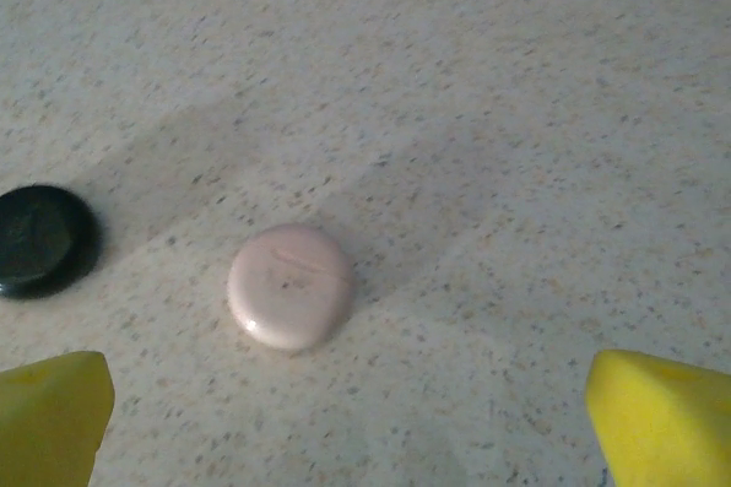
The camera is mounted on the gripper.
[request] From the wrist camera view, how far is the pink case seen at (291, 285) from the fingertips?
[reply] Distance is 9.0 centimeters.
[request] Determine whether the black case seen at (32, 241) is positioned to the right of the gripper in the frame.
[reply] No
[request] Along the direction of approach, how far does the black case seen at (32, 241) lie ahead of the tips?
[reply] 9.5 centimeters from the fingertips.
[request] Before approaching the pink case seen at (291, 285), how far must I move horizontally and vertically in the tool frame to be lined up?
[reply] To center the pink case seen at (291, 285) on the tool axis, the gripper moves 2.0 centimeters to the left and 3.7 centimeters down.
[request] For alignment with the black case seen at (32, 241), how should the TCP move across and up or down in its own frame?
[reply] It's 12.5 centimeters to the left and 2.8 centimeters down in the gripper's frame.
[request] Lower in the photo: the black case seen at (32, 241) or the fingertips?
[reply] The fingertips are lower in the photo.
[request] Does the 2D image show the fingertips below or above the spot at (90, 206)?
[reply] The fingertips appear below the spot at (90, 206) in the 2D image.
